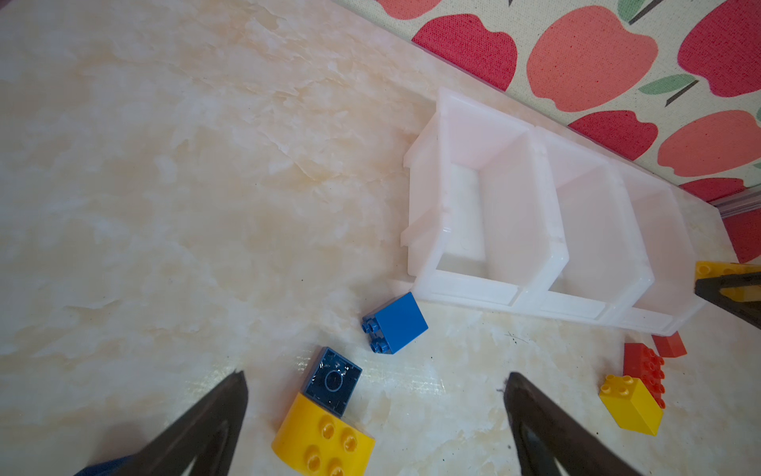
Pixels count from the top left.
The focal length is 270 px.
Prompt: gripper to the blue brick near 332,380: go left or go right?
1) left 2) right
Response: 1) left

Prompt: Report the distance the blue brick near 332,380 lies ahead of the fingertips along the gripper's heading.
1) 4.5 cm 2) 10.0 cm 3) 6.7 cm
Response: 3) 6.7 cm

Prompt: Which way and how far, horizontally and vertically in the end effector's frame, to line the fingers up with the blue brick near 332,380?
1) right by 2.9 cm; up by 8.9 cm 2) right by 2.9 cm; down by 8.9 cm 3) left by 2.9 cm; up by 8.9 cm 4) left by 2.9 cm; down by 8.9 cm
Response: 4) left by 2.9 cm; down by 8.9 cm

